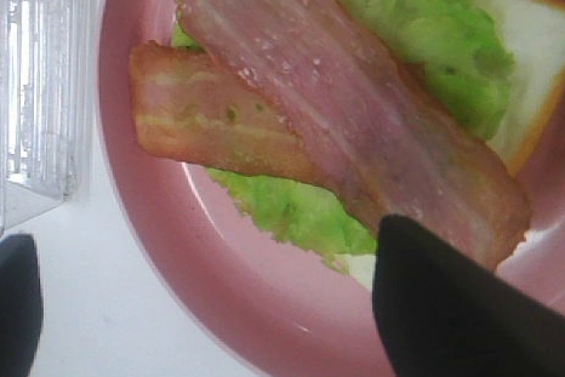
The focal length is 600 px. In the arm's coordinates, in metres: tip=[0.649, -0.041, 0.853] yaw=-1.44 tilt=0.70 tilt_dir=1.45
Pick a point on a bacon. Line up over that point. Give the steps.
Bacon: pixel (387, 150)
Where the gripper would land: (361, 172)
Offset right in the image ~ 0.007 m
Offset up in the image ~ 0.008 m
Image right, in the arm's axes = (cos(yaw), sin(yaw)) = (cos(-1.44), sin(-1.44)) = (0.130, -0.991)
Image up, in the arm's axes = (-sin(yaw), cos(yaw)) = (0.991, 0.130)
Move = offset right * image right + offset up * image up = 0.007 * (0.130, -0.991) + 0.008 * (0.991, 0.130) = (0.009, -0.006) m
Target = tip + move = (0.649, -0.041) + (0.009, -0.006) = (0.658, -0.047) m
Distance to move = sqrt(0.009**2 + (-0.006)**2) = 0.011 m
Lined up already (within 0.02 m)? 0.011 < 0.02, so yes
